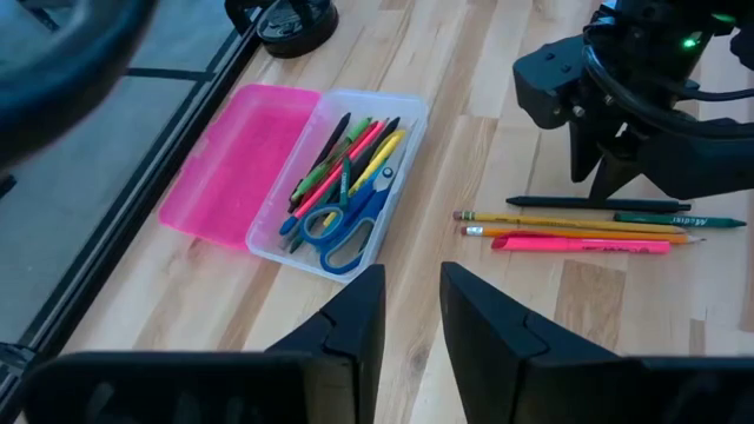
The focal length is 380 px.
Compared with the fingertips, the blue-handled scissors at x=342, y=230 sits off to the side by 1.9 in to the left.
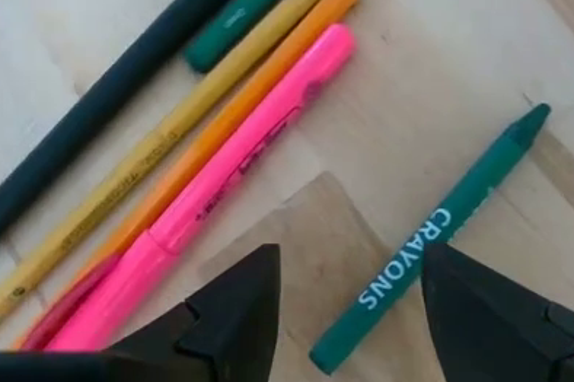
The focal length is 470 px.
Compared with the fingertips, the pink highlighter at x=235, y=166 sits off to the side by 1.2 in to the left.
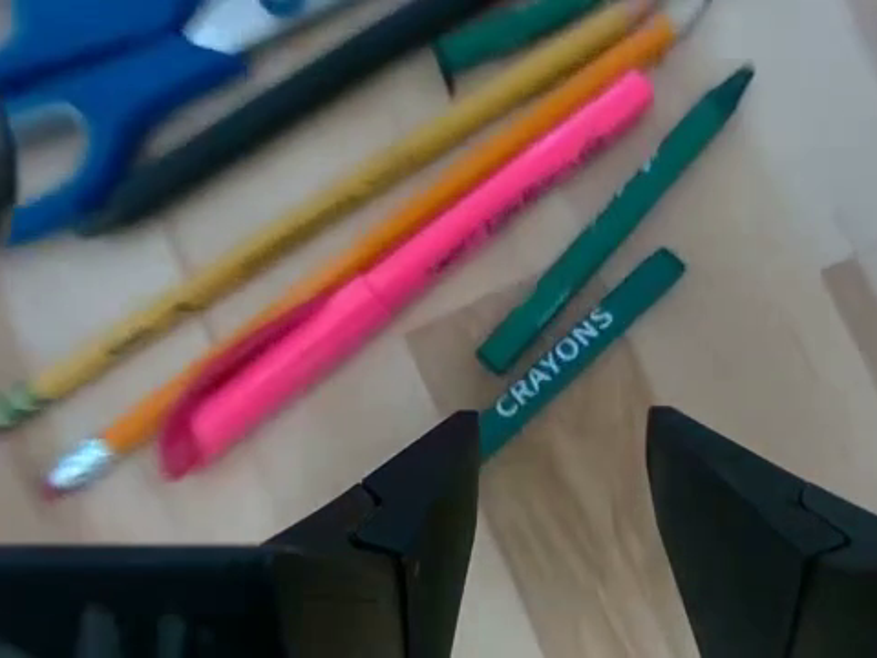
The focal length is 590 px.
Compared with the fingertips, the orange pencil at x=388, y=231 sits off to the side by 1.5 in to the left.
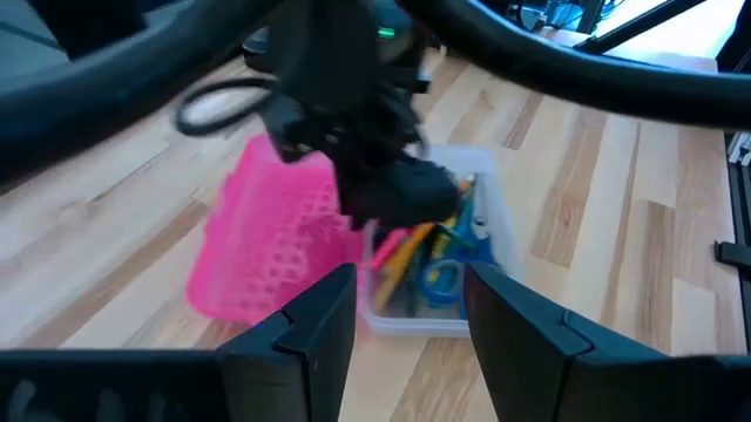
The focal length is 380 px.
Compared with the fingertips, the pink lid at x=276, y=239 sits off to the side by 4.4 in to the left.
